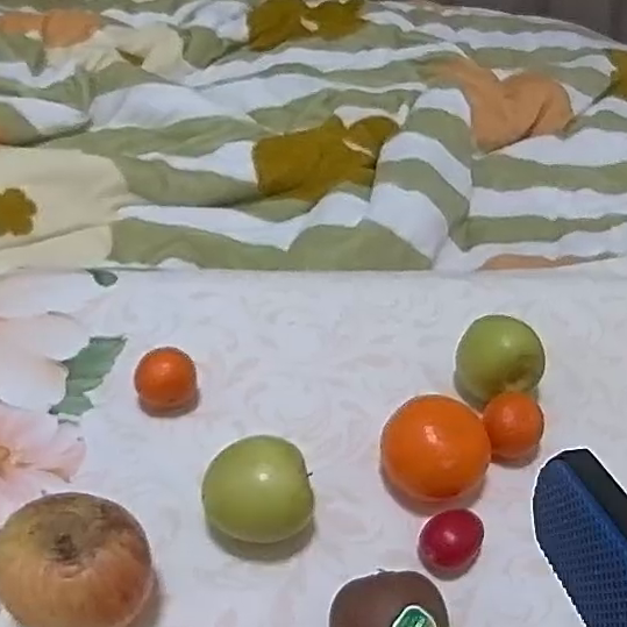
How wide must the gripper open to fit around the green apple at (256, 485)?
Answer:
50mm
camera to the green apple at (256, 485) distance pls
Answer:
317mm
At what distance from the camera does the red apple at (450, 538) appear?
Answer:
314mm
